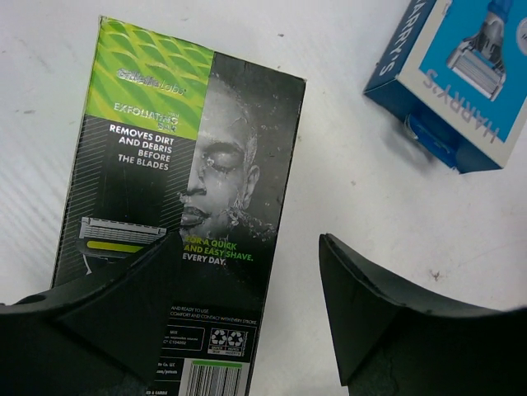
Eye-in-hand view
is the black-and-lime pack at 187,136 left of the jaws
A) No B) Yes
Answer: B
how far is the blue-and-white pack at 449,76 in front of gripper along the direction its pointing
A) 2.5 inches B) 4.6 inches
Answer: B
how far away is the black-and-lime pack at 187,136 from the camera in this shot
A) 5.6 inches B) 10.2 inches C) 3.1 inches
Answer: A
How far do the fingertips need to slide left or right to match up with the blue-and-white pack at 449,76?
A) 4.9 inches to the right B) 4.9 inches to the left
Answer: A
